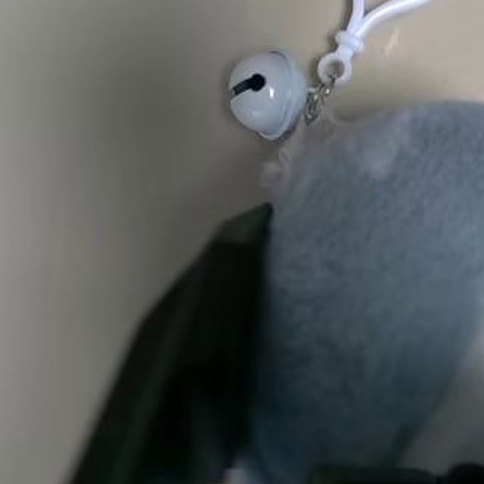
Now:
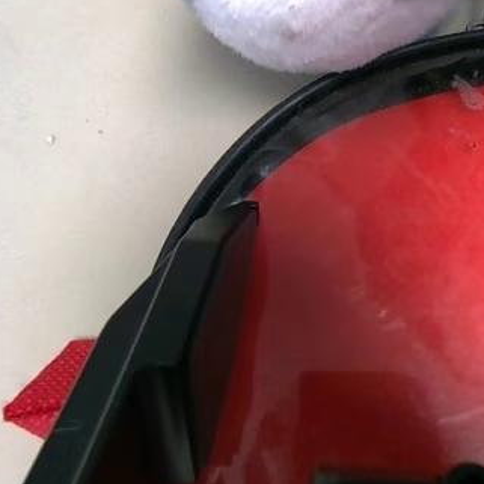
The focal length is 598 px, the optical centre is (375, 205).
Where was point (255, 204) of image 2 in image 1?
moved
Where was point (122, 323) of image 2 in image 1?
on the gripper
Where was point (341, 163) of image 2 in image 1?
out of view
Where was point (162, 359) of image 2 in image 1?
on the gripper
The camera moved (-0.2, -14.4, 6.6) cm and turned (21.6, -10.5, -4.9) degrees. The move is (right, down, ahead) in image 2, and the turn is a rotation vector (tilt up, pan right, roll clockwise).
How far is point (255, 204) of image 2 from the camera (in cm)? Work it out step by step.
Match in image 1: it moved, so can't triangulate
Estimated depth ≈ 12.6 cm
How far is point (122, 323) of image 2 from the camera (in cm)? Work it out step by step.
Match in image 1: it moves with the camera, so can't triangulate
Estimated depth ≈ 8.6 cm
